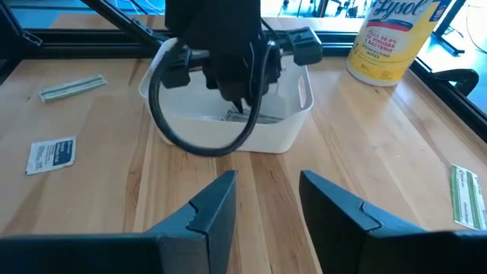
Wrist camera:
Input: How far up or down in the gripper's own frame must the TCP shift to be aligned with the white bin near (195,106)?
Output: Down by 3.1 centimeters.
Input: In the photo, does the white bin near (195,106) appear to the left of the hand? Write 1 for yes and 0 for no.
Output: 1
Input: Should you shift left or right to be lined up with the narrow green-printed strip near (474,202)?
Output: Right.
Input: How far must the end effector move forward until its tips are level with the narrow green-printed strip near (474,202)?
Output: 15.8 centimeters.
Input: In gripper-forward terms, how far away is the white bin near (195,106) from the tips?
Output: 26.9 centimeters.
